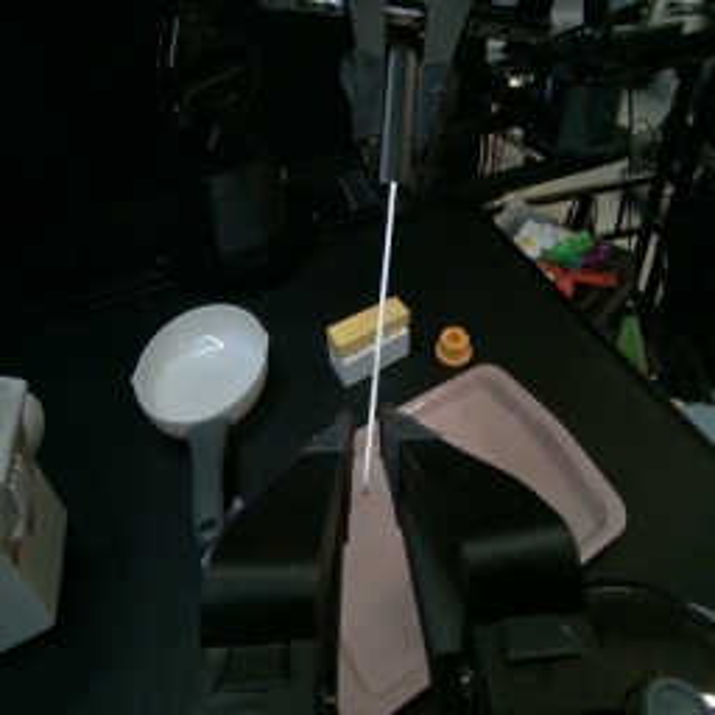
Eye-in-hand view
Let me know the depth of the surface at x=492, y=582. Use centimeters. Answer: Its depth is about 7.1 cm.
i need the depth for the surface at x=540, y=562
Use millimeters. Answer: I'd say 71 mm.
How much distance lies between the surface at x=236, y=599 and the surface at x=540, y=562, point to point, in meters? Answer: Roughly 0.050 m in a straight line.
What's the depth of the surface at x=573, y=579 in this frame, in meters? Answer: Its depth is about 0.071 m.
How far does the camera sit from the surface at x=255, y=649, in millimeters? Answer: Close to 69 mm.
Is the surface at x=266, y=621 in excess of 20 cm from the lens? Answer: no
